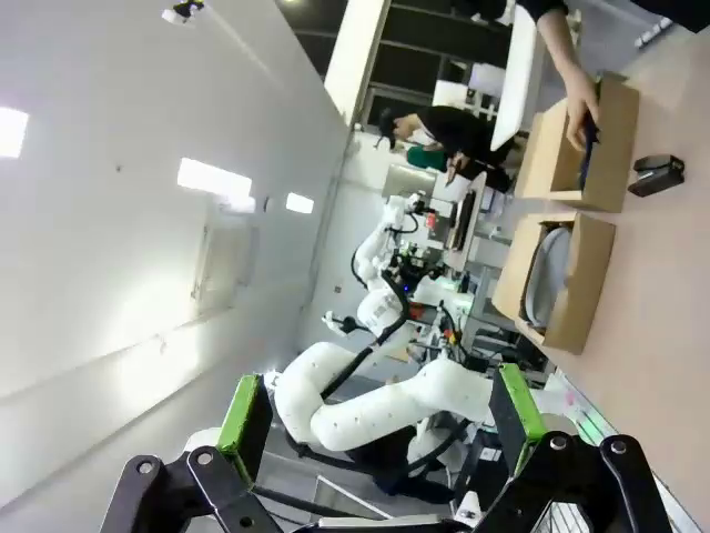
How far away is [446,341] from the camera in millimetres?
2611

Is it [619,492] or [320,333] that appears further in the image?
[320,333]

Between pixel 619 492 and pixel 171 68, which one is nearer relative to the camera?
pixel 619 492

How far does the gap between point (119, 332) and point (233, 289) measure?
1469 millimetres

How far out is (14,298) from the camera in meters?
1.211

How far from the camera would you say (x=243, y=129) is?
2.834m

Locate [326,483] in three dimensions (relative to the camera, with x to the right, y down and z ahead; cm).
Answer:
(-6.8, 50.3, 89.6)

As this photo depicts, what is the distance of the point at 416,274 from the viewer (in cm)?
111.2

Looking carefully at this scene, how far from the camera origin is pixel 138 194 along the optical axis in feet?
6.185

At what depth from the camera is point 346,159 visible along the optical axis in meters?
5.867

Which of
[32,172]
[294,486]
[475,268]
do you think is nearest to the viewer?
[32,172]

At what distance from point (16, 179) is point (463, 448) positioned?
9.915 ft

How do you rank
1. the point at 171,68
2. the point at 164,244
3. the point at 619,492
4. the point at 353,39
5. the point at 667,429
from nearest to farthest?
the point at 619,492 < the point at 667,429 < the point at 171,68 < the point at 164,244 < the point at 353,39

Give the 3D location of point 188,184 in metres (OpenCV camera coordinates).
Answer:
(-1.034, -0.565, 2.338)

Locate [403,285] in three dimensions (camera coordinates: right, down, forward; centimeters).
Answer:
(13.6, 2.8, 112.8)

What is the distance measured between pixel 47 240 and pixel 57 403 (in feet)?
2.659

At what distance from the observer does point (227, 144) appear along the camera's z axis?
266.9cm

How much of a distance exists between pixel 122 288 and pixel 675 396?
89.55 inches

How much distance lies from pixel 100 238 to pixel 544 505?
6.735 feet

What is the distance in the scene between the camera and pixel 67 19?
3.362 ft

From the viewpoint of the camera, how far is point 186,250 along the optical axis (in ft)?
8.322

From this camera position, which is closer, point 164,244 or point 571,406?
point 571,406

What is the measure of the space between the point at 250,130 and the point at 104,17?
174.6cm
